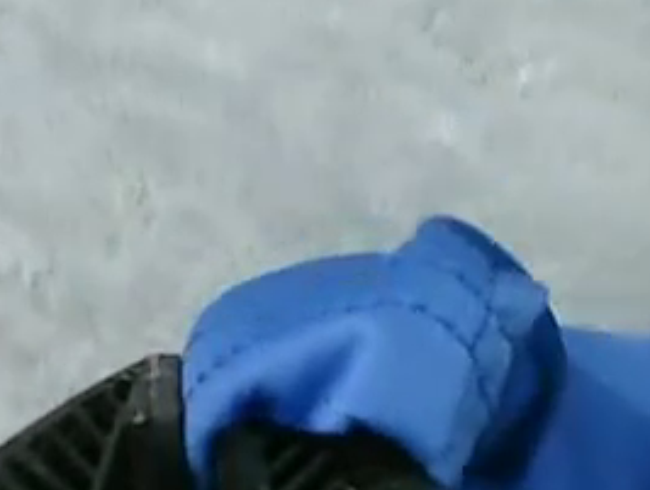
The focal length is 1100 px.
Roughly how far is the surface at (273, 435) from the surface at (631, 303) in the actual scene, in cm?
around 19.1 cm
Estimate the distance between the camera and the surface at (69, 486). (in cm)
around 10.8 cm
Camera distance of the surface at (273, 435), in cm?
around 11.9 cm
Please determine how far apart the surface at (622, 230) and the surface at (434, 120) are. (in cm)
around 5.7 cm
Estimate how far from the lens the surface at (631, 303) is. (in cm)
around 29.0 cm
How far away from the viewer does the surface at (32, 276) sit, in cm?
around 29.8 cm
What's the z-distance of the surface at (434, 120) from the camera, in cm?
around 30.9 cm
